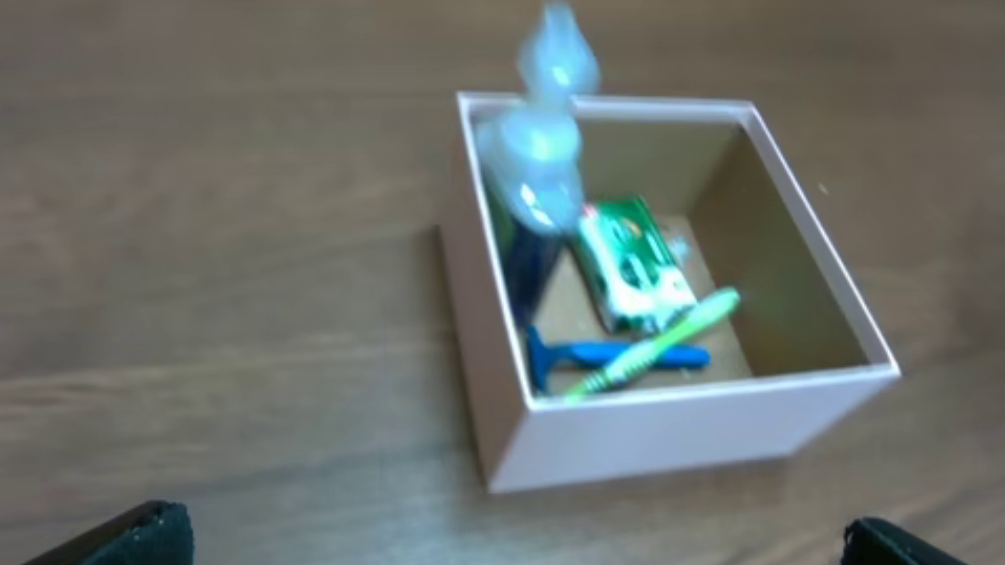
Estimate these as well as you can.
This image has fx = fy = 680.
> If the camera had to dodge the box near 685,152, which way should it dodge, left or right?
Left.
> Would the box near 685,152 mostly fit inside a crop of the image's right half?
Yes.
